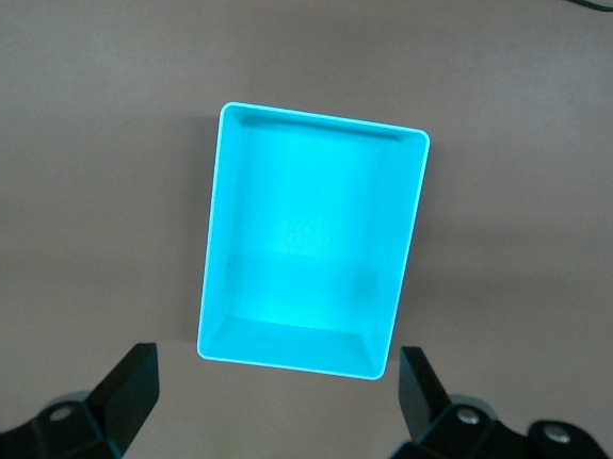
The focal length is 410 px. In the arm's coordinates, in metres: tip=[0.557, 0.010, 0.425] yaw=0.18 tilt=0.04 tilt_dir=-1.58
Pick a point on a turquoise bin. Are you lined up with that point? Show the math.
Turquoise bin: pixel (318, 192)
Going straight down, the gripper lands at: (301, 200)
Error right in the image ≈ 0.023 m
Error up in the image ≈ 0.011 m
Image right, in the arm's axes = (cos(yaw), sin(yaw)) = (cos(0.18), sin(0.18)) = (0.984, 0.179)
Image up, in the arm's axes = (-sin(yaw), cos(yaw)) = (-0.179, 0.984)
Move = error right * image right + error up * image up = 0.023 * (0.984, 0.179) + 0.011 * (-0.179, 0.984) = (0.021, 0.015) m
Goal = tip + move = (0.557, 0.010) + (0.021, 0.015) = (0.578, 0.025) m
Length of the move = sqrt(0.021^2 + 0.015^2) = 0.026 m
Lined up (within 0.02 m)? 0.026 >= 0.02, so no
